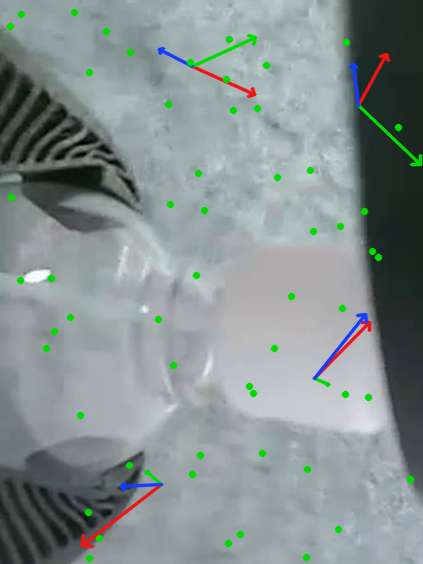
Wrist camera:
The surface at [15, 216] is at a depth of 10 centimeters.
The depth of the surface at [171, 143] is 25 centimeters.
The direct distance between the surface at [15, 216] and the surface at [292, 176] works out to 19 centimeters.
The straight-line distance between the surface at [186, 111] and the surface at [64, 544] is 18 centimeters.
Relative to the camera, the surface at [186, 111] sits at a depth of 25 centimeters.
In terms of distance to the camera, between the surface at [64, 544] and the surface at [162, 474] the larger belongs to the surface at [162, 474].
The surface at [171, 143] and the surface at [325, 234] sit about 7 centimeters from each other.
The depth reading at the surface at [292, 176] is 28 centimeters.
